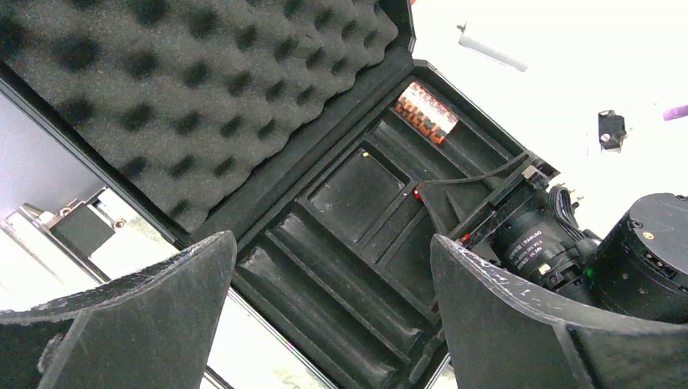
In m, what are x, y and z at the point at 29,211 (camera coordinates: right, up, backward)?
(-0.284, -0.015, -0.324)

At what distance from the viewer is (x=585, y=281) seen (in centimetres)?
21.7

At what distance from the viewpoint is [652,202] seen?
0.18 meters

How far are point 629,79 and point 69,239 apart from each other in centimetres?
75.5

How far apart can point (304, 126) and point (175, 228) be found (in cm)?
15.2

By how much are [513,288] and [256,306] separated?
0.26 meters

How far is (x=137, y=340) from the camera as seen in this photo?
0.08 m

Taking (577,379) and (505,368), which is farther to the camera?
(505,368)

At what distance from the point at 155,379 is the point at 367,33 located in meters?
0.36

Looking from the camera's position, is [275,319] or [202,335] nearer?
[202,335]

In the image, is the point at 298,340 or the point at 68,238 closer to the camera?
the point at 298,340

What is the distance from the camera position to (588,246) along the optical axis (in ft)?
0.79

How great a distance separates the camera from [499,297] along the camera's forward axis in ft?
0.27

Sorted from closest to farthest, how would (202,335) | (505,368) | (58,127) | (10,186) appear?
(505,368) < (202,335) < (58,127) < (10,186)

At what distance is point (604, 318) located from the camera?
0.07m

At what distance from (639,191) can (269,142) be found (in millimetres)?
494

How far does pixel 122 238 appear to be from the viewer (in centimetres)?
33.5

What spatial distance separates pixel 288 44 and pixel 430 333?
0.29 m

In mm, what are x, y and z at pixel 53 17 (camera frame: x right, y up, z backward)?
(-153, 93, -191)

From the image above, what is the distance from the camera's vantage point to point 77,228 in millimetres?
335

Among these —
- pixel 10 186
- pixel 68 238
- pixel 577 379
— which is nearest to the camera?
pixel 577 379

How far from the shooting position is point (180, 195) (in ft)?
0.92

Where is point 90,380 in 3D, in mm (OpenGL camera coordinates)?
(-47, -35, -67)
